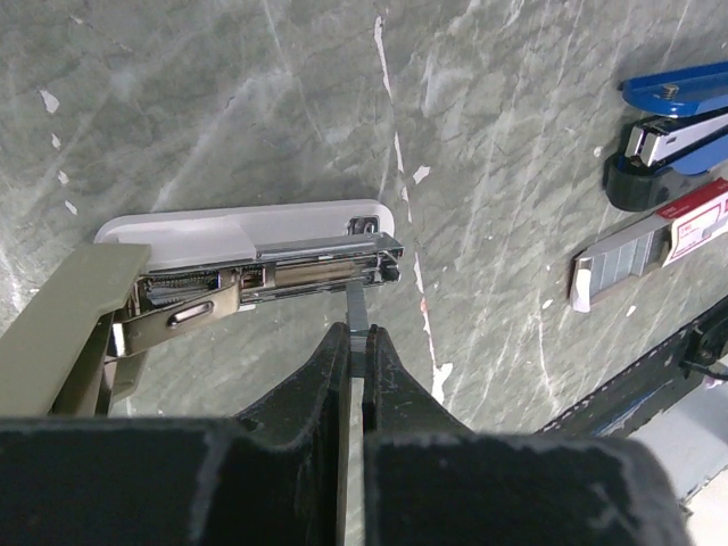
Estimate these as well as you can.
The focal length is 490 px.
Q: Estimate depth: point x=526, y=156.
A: 0.229 m
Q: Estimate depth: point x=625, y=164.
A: 0.248 m
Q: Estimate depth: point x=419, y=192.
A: 0.208 m
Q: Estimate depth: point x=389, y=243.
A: 0.178 m
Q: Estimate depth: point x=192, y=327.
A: 0.139 m
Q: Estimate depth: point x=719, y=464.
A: 0.801 m
